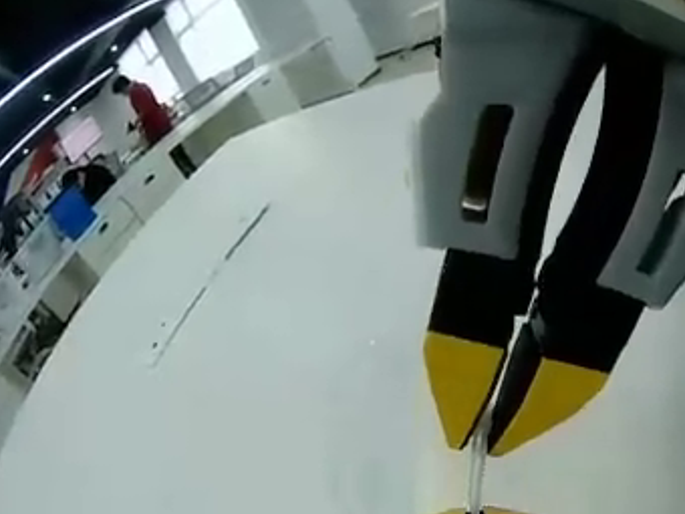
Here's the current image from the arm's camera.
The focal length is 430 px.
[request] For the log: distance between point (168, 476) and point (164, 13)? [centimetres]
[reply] 671.4 centimetres
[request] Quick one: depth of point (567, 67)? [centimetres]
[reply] 7.0 centimetres
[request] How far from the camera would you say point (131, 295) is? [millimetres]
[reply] 723 millimetres
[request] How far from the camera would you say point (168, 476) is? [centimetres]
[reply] 33.6 centimetres
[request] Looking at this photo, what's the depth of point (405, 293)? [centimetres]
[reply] 34.6 centimetres
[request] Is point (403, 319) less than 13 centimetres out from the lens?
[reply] no
